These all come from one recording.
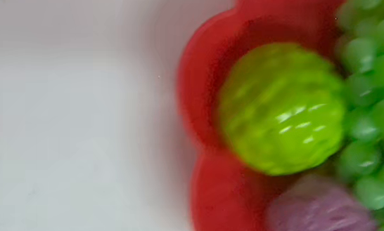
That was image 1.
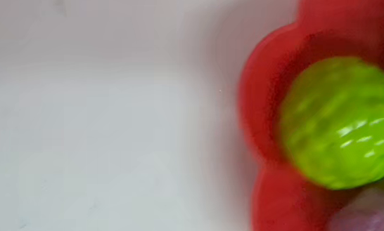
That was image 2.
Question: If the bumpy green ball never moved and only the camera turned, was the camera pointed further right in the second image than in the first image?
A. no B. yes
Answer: A

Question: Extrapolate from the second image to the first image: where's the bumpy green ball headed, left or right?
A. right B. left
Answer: B

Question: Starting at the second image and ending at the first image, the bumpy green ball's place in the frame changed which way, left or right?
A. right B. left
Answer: B

